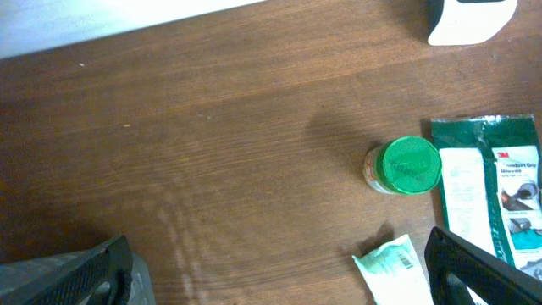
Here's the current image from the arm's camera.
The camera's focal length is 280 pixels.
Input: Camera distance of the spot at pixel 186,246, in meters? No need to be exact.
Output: about 0.39 meters
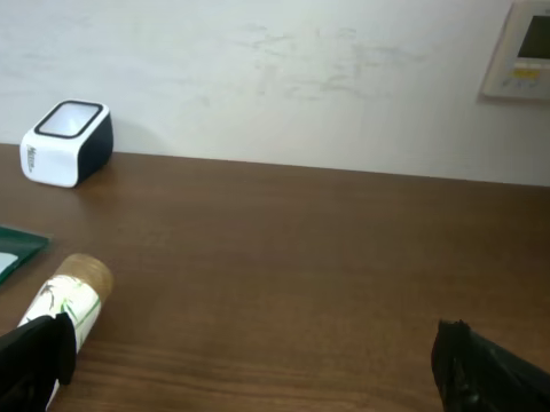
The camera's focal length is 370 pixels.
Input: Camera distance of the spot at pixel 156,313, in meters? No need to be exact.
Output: about 0.32 meters
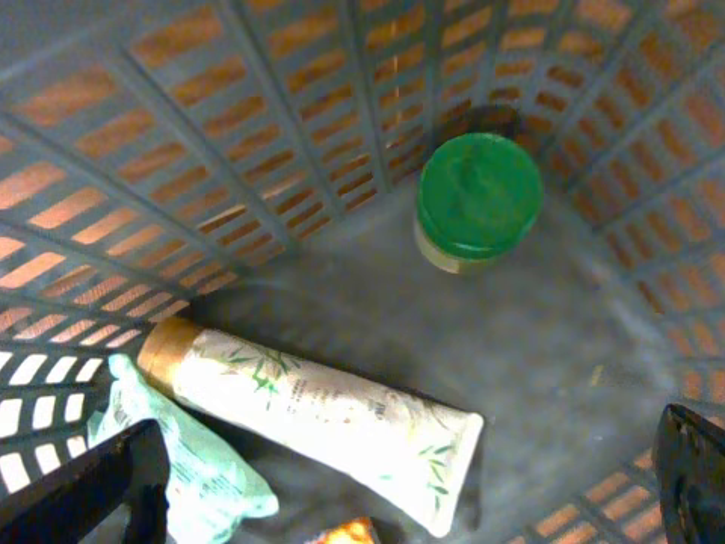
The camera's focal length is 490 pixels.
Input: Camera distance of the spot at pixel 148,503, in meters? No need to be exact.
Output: about 0.09 meters
